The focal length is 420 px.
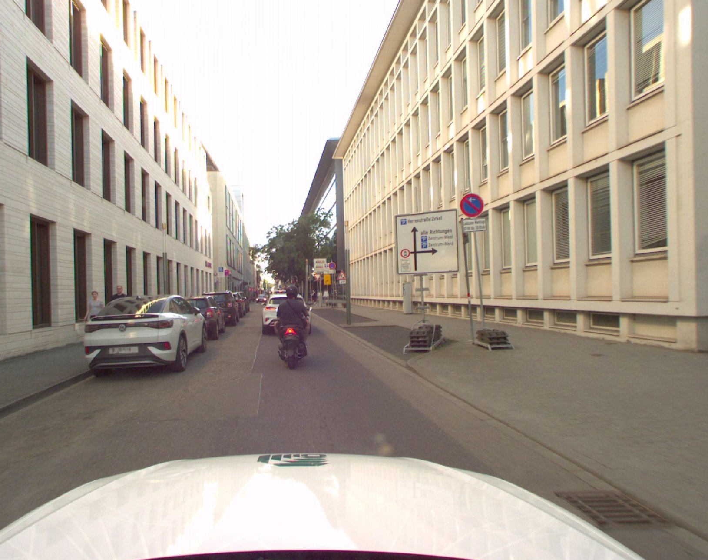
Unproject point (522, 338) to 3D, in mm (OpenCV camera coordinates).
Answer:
(4138, 1502, 11563)

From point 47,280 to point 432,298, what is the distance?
51.7 ft

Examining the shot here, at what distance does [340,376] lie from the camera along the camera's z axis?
7783 mm

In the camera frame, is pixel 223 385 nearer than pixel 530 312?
Yes

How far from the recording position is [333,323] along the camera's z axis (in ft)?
66.2

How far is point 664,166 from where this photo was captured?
29.8ft

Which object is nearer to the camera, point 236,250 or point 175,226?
point 175,226

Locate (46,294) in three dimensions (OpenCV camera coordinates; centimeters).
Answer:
(-891, 40, 1088)

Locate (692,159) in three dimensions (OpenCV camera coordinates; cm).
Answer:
(584, -209, 866)

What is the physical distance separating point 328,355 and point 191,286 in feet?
81.6

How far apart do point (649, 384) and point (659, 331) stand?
3497 mm

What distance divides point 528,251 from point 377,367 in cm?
750

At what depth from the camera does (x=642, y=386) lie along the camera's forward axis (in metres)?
6.57

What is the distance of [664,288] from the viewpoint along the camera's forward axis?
9.41m

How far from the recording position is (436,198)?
20.4 metres

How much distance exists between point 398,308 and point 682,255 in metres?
17.9

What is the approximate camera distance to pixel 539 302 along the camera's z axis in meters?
12.8

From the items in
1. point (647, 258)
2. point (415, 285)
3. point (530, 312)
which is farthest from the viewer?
point (415, 285)

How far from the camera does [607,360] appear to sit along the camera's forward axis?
833 centimetres

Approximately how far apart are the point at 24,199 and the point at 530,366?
12.1 m

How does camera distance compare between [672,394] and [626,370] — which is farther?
[626,370]

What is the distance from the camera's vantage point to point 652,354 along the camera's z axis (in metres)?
8.72

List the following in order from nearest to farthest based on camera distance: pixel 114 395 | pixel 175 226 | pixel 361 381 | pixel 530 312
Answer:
pixel 114 395, pixel 361 381, pixel 530 312, pixel 175 226
